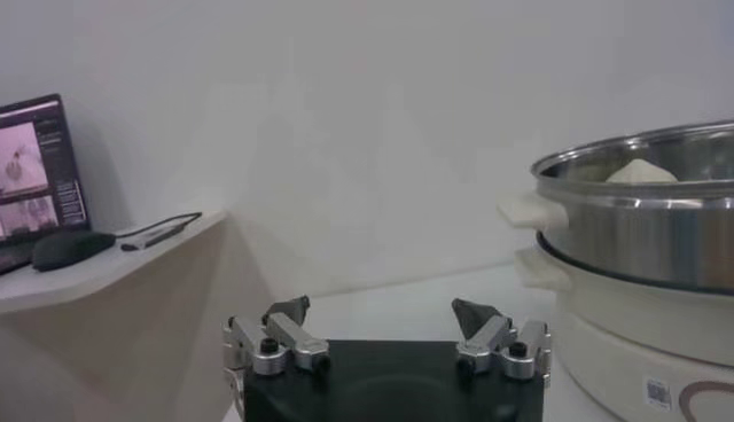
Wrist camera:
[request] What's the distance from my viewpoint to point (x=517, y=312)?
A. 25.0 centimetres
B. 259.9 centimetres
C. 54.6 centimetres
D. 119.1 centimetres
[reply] C
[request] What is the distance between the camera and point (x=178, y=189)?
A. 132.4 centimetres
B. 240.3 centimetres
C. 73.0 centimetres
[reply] C
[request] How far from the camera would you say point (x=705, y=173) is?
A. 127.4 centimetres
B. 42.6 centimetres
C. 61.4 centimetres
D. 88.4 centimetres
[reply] B
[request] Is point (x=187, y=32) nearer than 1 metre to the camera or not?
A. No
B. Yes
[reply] B
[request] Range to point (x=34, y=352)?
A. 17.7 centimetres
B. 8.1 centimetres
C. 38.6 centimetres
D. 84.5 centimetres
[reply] D
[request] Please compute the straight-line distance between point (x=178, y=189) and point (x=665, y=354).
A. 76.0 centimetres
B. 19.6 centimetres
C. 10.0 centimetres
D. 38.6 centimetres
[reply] A
